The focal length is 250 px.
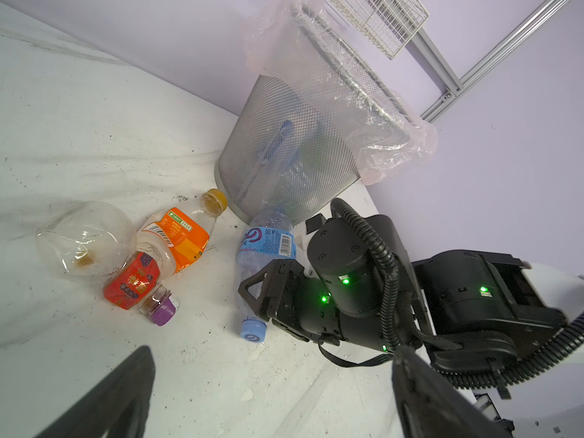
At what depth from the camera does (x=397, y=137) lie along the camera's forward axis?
324 millimetres

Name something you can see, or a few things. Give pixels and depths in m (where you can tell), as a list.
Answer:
- counter (20, 112): 0.308 m
- grey mesh bin (293, 151)

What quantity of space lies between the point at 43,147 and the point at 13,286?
178mm

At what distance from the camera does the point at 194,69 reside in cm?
57.7

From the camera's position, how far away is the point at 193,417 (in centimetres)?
26.1

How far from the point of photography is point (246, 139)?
0.40 metres

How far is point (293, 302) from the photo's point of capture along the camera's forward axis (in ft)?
0.92

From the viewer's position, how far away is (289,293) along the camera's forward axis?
0.909 feet

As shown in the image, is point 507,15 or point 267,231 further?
point 507,15

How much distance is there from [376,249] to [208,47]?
23.10 inches

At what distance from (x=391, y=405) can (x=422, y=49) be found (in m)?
0.78

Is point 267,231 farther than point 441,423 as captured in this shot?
Yes

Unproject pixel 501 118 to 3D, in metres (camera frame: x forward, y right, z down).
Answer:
(0.763, 0.595, -0.270)

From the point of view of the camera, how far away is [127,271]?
0.808 ft

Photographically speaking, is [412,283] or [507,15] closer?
[412,283]

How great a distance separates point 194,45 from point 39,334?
1.832 ft

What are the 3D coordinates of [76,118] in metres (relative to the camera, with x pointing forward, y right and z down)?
(0.356, -0.323, -0.140)

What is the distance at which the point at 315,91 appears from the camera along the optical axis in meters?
0.30
